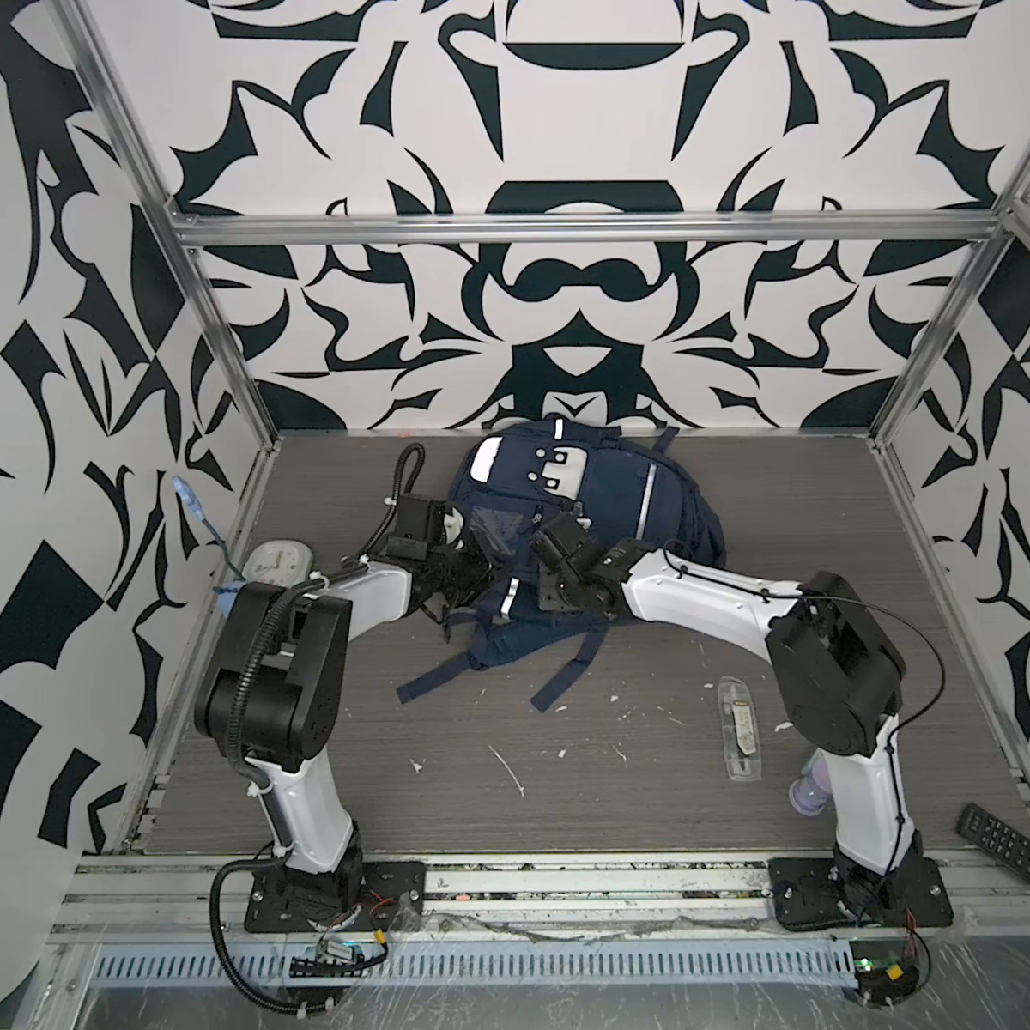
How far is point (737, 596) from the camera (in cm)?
58.4
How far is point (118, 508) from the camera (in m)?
0.871
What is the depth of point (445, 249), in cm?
100.7
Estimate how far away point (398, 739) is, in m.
0.879
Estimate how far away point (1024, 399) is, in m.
0.925
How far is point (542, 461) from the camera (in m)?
1.093
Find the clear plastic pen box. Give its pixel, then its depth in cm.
(742, 747), 85.4 cm
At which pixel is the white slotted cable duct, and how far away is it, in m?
(439, 964), 0.715 m
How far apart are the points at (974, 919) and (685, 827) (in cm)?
32.9
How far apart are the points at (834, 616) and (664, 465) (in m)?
0.550
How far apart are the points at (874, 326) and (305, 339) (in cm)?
97.9
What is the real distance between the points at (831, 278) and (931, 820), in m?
0.791
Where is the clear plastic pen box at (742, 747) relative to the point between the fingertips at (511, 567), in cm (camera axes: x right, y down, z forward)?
30.8, 22.4, -11.9
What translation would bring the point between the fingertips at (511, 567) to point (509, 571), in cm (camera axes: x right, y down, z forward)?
-0.3, 0.3, -2.1
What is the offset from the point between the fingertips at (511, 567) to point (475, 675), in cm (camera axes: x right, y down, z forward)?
-5.0, 14.9, -4.6
